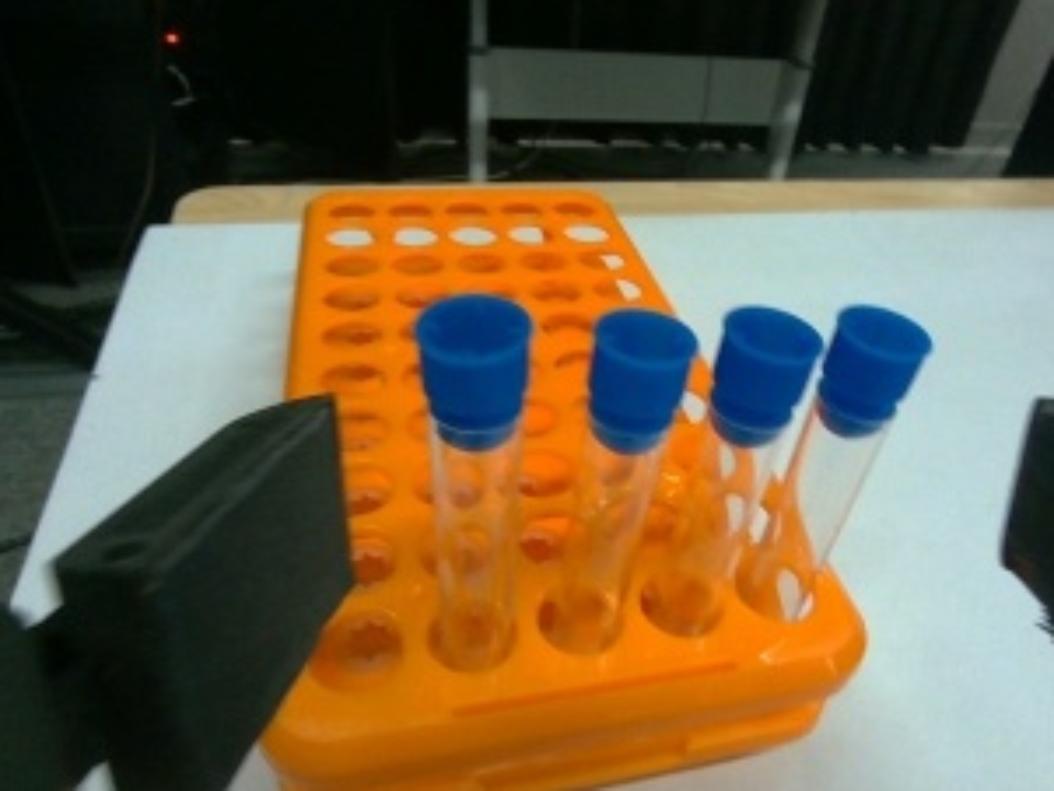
1. Measure the width of the blue cap @ x=474, y=327 from the image.
1.4 centimetres
2. Give an estimate of the overall length of the blue cap @ x=474, y=327.
2.2 centimetres
3. Depth check: which is nearer the camera, the blue cap @ x=474, y=327 or the orange rack?
[A] the orange rack
[B] the blue cap
B
